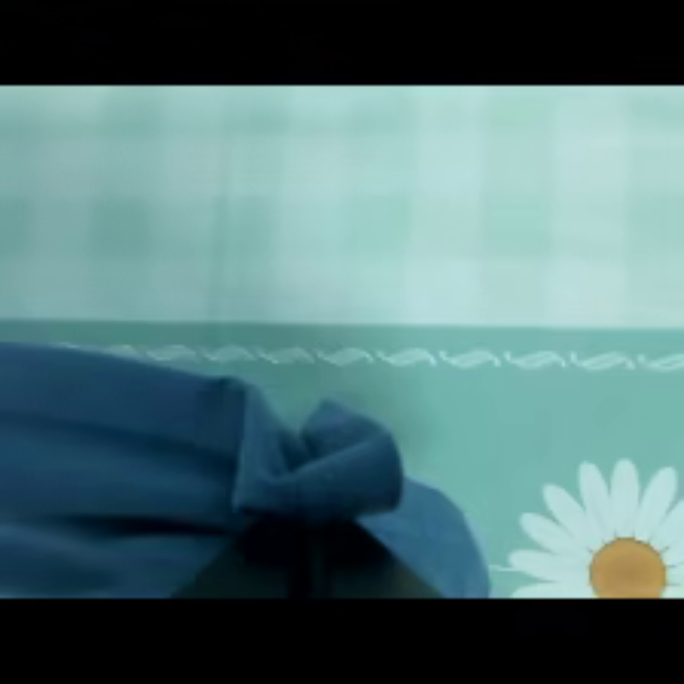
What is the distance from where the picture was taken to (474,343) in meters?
0.407

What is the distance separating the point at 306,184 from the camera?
1.435 feet

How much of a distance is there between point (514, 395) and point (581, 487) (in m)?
0.062

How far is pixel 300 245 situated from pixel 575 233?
0.530 feet

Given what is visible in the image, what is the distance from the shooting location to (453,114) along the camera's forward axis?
0.429m

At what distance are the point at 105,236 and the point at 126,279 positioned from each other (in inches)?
1.30

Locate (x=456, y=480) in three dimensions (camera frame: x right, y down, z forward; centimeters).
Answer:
(9.1, 5.8, 40.0)

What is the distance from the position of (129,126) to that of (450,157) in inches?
8.16

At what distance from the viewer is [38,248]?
1.498 ft

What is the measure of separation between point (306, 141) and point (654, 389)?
9.91 inches

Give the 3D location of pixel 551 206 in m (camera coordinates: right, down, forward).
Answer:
(0.150, -0.103, 0.413)

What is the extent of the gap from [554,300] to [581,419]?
0.070m

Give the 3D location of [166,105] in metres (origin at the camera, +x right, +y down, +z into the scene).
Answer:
(-0.085, -0.178, 0.454)

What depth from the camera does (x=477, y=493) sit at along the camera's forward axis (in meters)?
0.398

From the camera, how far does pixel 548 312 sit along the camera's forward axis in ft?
1.323

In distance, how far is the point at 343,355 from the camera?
0.417 metres

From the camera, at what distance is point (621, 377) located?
39.3 centimetres

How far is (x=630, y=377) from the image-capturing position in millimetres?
392
